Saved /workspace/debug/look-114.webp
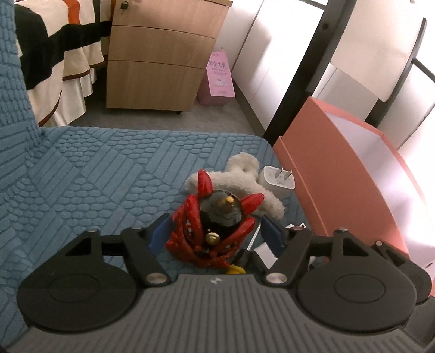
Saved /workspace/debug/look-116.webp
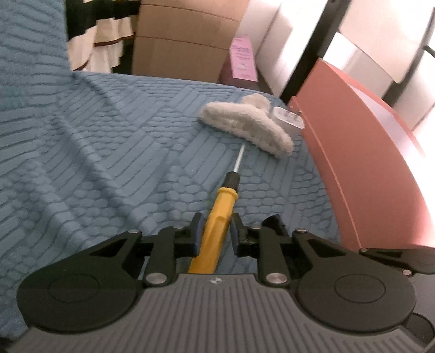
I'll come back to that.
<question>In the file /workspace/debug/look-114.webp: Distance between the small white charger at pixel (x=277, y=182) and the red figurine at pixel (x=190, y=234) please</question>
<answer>They're about 135 mm apart.</answer>
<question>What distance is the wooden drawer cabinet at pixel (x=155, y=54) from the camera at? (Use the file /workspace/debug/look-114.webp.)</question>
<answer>I'd estimate 696 mm.</answer>
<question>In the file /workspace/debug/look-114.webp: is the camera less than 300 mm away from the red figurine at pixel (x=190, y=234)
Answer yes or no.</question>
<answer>Yes.</answer>
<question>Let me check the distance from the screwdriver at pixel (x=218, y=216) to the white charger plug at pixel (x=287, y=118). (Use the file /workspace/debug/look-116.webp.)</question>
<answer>Roughly 168 mm.</answer>
